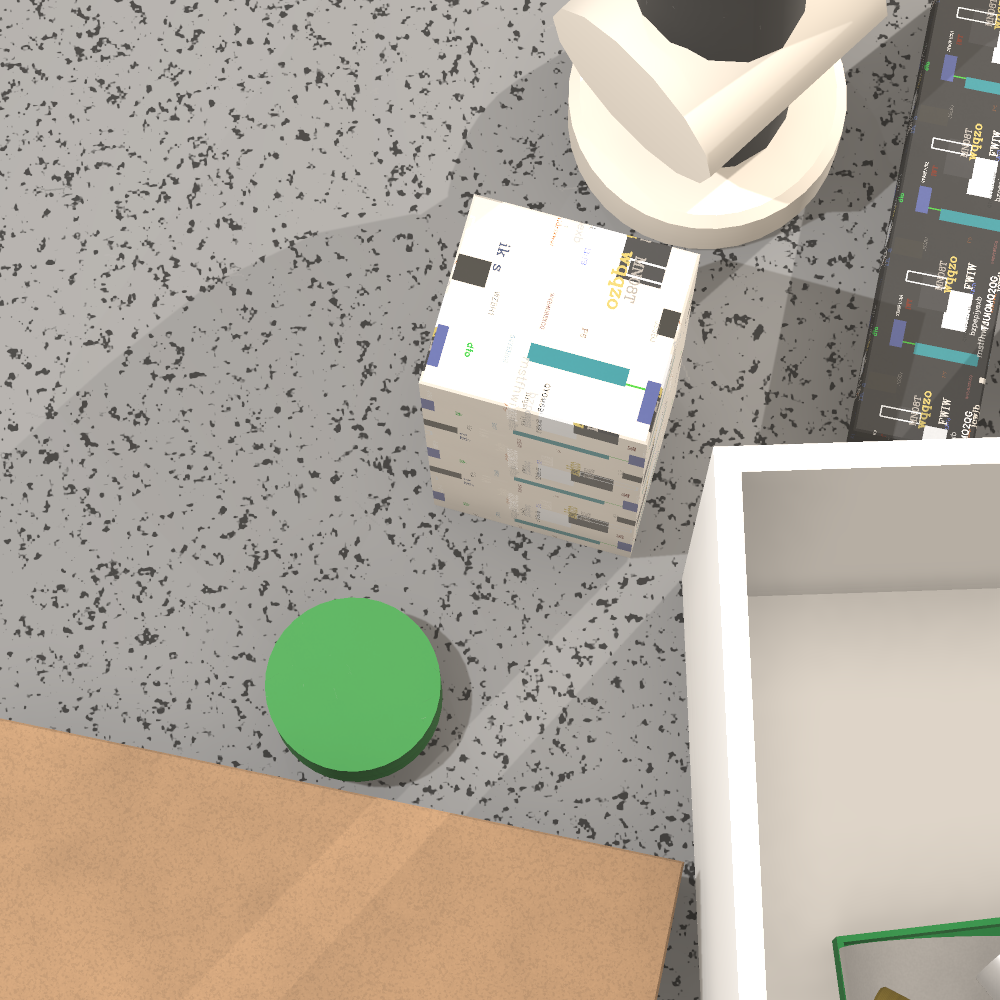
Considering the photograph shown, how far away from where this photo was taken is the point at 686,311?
3.681ft

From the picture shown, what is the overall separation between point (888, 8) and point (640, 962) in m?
0.382

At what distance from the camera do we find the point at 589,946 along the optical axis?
3.927ft

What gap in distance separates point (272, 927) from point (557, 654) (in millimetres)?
152

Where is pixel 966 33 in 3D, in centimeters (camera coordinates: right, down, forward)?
(17.3, -17.3, 127.5)

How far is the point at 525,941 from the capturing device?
47.14 inches

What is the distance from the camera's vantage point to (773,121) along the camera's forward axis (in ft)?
4.078

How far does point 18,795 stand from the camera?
1.209 meters

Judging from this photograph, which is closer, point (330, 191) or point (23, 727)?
point (23, 727)

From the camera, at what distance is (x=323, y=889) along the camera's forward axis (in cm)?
120.2

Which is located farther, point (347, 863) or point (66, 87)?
point (66, 87)

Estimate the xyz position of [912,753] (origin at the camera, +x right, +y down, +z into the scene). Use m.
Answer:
(0.150, 0.092, 1.255)

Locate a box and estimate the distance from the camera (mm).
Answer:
(554, 373), 1093 mm

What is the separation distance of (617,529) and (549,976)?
160 mm

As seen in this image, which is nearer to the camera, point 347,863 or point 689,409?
point 347,863

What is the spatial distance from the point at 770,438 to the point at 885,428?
0.179ft

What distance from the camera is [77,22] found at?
1319mm

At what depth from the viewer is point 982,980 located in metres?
1.142
